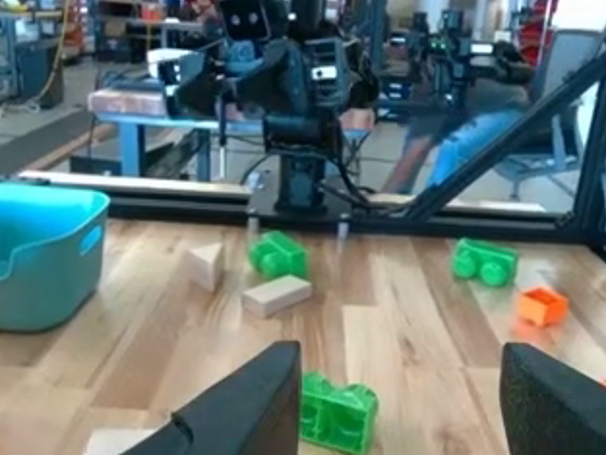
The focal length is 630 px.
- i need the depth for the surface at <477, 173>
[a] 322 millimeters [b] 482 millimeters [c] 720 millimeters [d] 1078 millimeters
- c
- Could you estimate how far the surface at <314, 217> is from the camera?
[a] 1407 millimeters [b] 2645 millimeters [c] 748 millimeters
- c
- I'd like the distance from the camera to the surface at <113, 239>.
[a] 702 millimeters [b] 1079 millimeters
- a
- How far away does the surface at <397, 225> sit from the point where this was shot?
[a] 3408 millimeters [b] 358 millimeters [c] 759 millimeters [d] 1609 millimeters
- c
